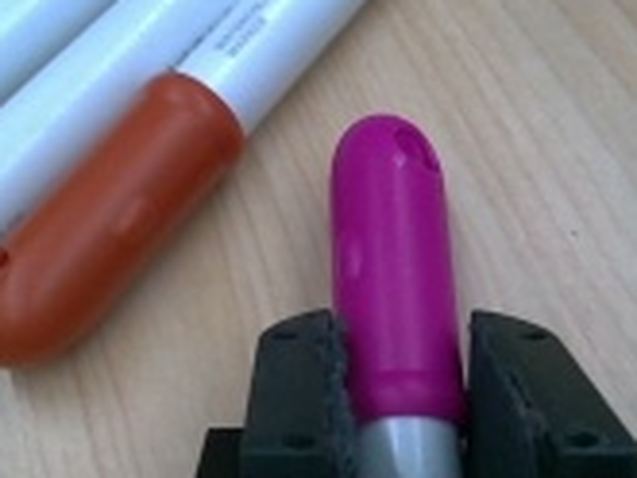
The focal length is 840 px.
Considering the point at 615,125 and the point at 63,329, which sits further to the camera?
the point at 615,125

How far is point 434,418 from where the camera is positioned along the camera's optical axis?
0.285 feet

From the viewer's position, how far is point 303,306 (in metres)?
0.121

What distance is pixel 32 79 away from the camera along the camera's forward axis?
4.96 inches

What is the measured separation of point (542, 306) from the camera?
0.395 feet

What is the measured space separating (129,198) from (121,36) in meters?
0.030

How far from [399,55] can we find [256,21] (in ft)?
0.092

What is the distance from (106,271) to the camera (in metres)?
0.111

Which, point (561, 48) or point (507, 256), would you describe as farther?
point (561, 48)

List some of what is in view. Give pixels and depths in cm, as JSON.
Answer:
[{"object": "magenta marker", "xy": [395, 260], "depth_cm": 9.5}, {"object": "red marker", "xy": [152, 186], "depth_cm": 11.5}]

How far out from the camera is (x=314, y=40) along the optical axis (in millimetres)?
135

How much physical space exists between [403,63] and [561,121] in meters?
0.028

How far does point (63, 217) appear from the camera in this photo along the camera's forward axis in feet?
0.367

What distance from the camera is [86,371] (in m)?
0.115

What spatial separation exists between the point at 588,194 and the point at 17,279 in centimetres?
8.4

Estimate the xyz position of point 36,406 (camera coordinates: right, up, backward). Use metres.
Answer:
(-0.038, -0.023, -0.113)

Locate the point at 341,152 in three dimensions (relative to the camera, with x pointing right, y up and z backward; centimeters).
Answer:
(0.3, 1.1, -11.1)
